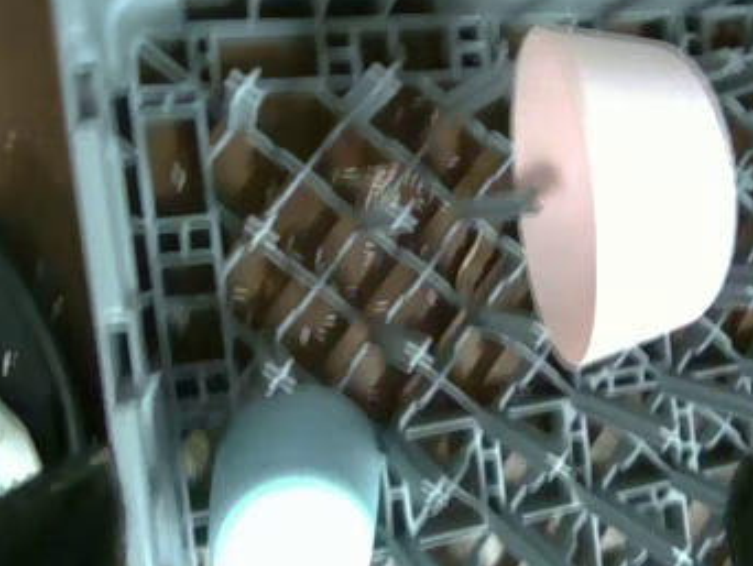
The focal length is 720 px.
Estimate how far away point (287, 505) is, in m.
0.25
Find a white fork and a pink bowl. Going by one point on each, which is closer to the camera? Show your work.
White fork: pixel (3, 456), depth ≈ 30.2 cm
Pink bowl: pixel (624, 153), depth ≈ 20.7 cm
Compare the depths: 20.7 < 30.2
Answer: pink bowl
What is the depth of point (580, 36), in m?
0.23
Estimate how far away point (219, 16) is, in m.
0.33
